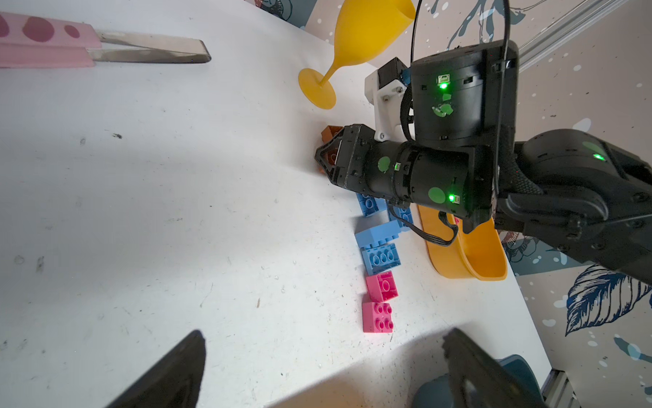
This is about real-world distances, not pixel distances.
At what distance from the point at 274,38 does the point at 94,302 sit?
39.3 cm

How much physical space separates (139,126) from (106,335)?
16.7 centimetres

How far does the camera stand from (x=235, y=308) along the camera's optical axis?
0.749 feet

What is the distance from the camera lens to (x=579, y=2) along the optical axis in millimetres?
569

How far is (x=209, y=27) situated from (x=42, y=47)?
182 mm

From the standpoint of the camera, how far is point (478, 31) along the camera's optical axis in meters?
0.578

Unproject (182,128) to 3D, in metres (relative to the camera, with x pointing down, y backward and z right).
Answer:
(-0.073, -0.255, -0.150)

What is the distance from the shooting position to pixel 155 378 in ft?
0.229

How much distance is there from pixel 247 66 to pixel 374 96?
18.5 centimetres

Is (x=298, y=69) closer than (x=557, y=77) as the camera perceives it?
Yes

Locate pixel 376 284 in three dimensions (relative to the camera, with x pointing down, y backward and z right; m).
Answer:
(0.095, -0.313, 0.064)

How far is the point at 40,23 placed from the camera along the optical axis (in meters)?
0.185

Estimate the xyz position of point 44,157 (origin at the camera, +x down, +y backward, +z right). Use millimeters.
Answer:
(-33, -186, -216)

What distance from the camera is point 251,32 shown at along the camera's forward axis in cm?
36.7

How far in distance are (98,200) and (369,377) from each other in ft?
1.026

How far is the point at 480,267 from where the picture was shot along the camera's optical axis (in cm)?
48.5

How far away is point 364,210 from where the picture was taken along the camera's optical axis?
372 millimetres

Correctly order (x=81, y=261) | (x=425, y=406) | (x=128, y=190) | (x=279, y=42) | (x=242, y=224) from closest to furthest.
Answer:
(x=81, y=261) → (x=128, y=190) → (x=242, y=224) → (x=425, y=406) → (x=279, y=42)

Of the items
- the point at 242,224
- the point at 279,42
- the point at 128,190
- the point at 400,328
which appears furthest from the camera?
the point at 279,42

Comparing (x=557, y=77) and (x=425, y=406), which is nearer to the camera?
(x=425, y=406)

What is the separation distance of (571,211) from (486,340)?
40.1 centimetres

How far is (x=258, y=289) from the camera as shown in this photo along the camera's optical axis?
0.246 m

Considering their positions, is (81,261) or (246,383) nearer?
(81,261)
